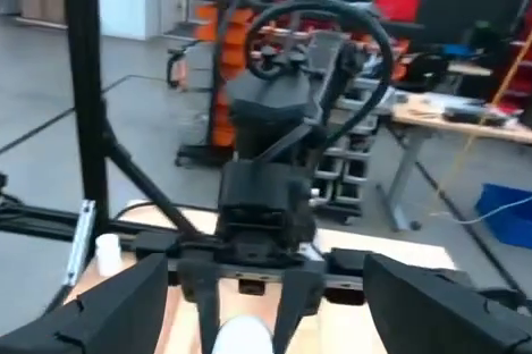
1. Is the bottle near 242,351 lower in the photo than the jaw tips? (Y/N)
Y.
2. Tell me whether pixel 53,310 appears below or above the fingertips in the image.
In the image, pixel 53,310 is below the fingertips.
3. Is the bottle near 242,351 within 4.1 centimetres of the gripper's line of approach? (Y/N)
N.
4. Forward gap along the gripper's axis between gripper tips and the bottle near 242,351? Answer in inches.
Moving straight along its axis, the tool tip reaches the level of the bottle near 242,351 after 2.5 inches.
